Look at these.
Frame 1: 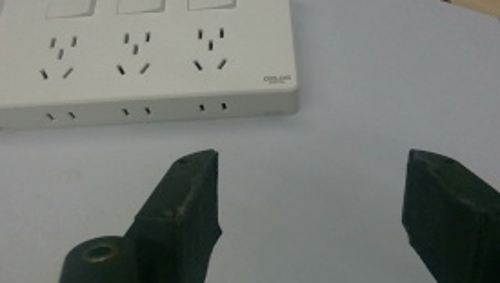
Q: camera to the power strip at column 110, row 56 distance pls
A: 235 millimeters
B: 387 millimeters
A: A
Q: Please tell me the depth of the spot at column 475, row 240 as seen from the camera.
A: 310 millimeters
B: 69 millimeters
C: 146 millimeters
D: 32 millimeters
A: B
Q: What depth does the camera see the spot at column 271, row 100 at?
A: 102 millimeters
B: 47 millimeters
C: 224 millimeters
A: C
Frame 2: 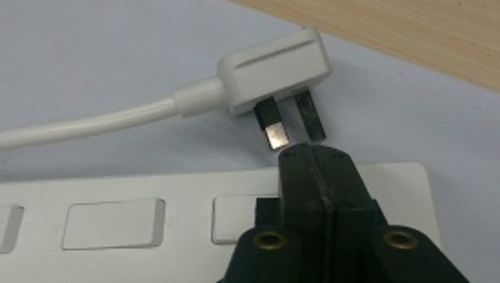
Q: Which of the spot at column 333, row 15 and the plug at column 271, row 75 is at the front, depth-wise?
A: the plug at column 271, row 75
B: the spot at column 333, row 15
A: A
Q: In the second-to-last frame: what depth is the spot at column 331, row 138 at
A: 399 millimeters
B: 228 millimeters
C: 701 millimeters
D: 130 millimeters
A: B
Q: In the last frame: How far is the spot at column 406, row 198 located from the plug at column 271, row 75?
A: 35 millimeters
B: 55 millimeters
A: B
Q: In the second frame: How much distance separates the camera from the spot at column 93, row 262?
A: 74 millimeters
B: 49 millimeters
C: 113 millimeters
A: C
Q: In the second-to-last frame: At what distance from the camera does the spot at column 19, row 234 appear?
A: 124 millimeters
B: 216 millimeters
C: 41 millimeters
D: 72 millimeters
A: B
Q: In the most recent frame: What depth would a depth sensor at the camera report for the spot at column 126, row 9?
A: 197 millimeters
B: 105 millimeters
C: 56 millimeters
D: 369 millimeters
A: A
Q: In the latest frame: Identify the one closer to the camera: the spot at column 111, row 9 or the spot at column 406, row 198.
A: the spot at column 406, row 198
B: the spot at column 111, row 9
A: A
